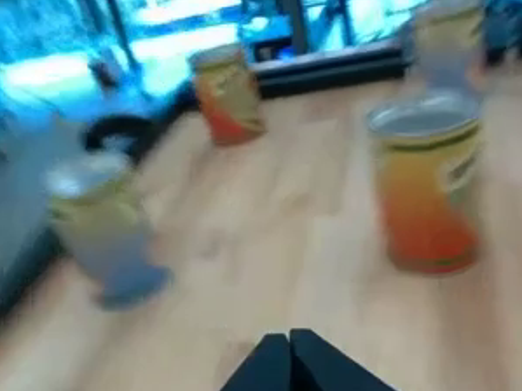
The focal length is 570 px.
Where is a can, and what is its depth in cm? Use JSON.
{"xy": [426, 128], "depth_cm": 31.8}
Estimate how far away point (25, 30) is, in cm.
418.3
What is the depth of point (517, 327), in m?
0.31
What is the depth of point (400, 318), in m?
0.34
